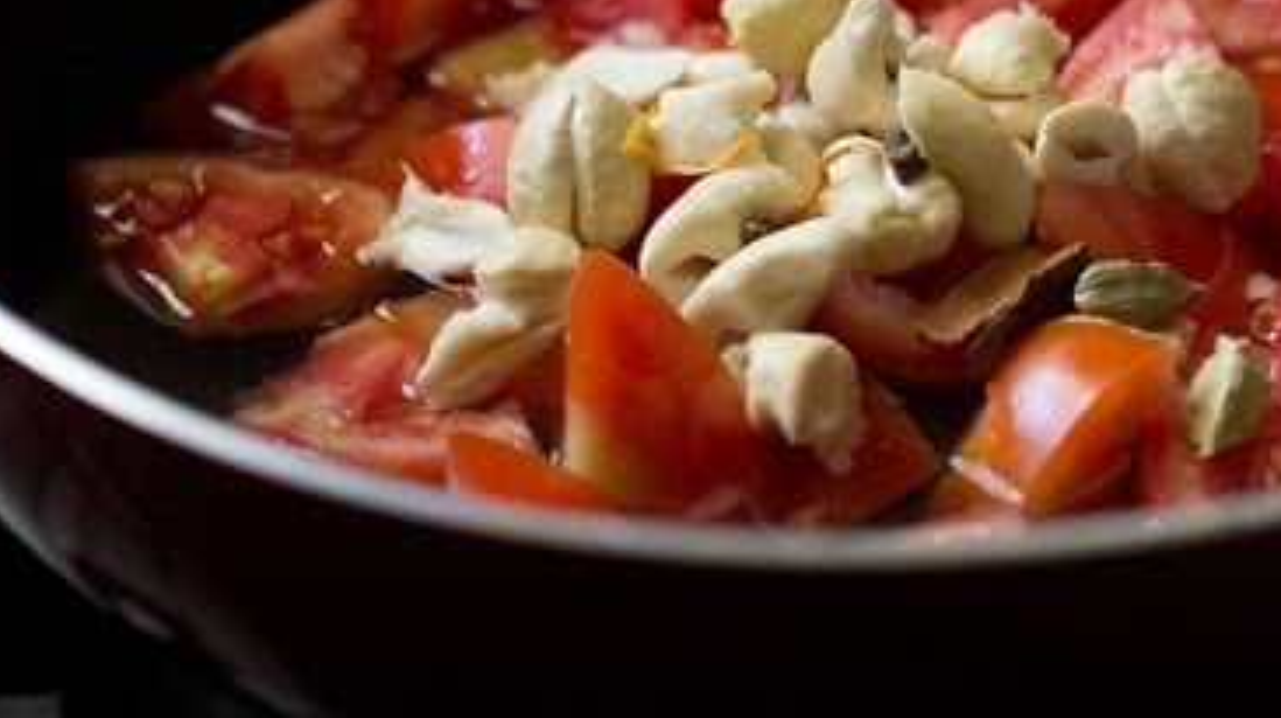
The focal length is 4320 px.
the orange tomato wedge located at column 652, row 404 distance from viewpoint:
465 millimetres.
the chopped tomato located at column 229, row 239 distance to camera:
517 millimetres.
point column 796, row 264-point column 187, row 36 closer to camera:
Point column 796, row 264.
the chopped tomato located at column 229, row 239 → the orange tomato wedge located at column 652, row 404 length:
77 millimetres.
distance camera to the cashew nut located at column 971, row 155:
488 millimetres.
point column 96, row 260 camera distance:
521 millimetres.
